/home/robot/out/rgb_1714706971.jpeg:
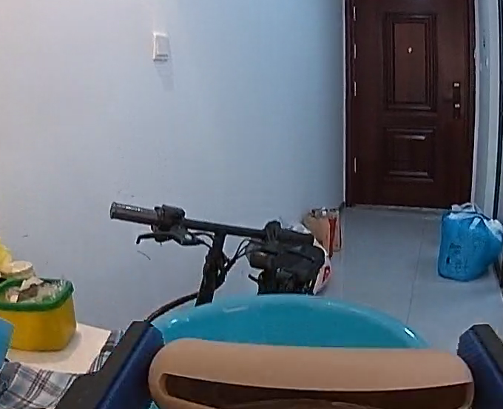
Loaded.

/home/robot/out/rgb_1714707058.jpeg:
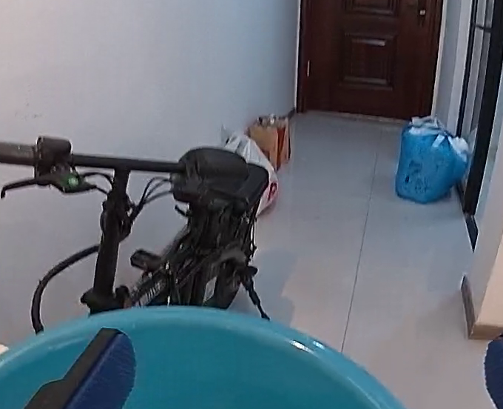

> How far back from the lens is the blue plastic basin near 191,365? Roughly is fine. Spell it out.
Thirty-five centimetres.
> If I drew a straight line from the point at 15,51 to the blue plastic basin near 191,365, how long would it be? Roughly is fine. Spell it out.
Ninety-four centimetres.
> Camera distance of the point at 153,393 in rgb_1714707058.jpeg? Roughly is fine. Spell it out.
Thirty-five centimetres.
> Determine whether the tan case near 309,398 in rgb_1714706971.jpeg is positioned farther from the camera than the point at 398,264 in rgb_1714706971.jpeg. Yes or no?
No.
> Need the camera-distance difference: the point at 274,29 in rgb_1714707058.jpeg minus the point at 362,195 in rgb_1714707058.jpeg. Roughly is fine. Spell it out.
Fifty-two centimetres.
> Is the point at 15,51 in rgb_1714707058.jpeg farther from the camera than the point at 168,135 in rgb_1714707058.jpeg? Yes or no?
No.
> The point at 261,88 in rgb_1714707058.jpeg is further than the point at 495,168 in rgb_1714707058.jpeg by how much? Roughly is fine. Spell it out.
One hundred fifty-one centimetres.
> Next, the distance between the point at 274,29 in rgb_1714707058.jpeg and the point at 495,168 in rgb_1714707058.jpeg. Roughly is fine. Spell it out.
Two hundred seven centimetres.
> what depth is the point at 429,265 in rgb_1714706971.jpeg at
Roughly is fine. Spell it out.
Two hundred eighty centimetres.
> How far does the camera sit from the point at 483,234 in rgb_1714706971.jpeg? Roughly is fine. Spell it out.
Two hundred forty-four centimetres.
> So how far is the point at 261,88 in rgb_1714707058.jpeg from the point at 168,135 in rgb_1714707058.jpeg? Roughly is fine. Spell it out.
One hundred twenty-nine centimetres.
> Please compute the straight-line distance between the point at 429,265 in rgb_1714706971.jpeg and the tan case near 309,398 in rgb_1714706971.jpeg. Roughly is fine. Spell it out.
Two hundred ninety-seven centimetres.
